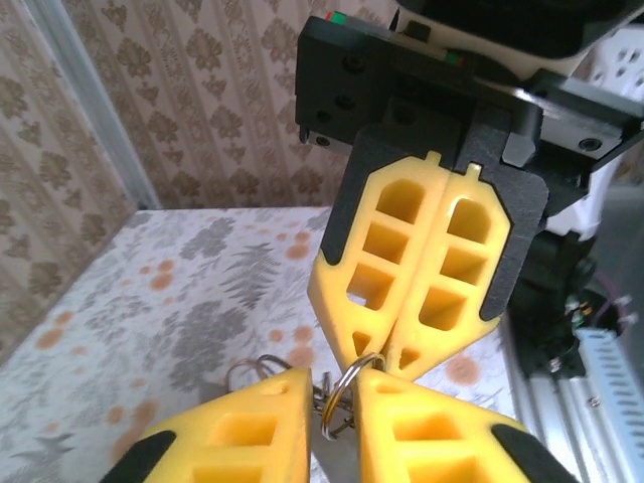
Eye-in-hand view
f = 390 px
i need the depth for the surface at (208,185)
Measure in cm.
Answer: 87.7
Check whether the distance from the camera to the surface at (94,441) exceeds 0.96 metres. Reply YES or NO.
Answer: NO.
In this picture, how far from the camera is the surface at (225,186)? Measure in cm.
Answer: 87.0
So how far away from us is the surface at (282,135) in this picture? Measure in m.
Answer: 0.762
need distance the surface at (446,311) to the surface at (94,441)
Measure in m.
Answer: 0.523
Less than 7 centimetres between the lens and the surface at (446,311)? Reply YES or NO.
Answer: NO.
